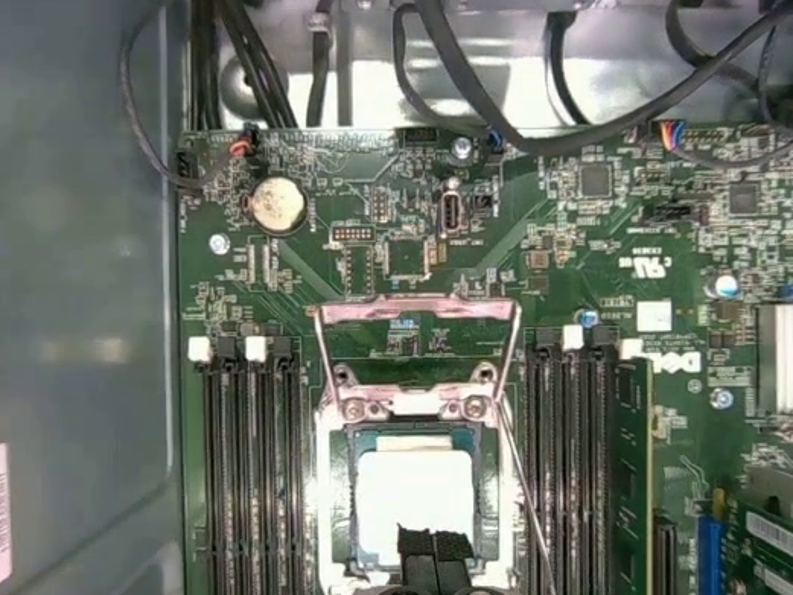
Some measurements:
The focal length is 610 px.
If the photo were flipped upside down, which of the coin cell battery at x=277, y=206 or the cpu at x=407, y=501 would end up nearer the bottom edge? The coin cell battery
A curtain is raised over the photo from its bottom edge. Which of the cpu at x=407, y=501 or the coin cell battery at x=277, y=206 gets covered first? The cpu
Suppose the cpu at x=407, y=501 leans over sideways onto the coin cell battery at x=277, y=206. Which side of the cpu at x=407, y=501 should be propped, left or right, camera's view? Left
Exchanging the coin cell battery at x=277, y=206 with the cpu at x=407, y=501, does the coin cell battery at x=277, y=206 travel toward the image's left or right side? Right
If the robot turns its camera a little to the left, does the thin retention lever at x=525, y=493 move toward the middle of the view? No
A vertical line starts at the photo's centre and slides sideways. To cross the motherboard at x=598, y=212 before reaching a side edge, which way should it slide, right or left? Right
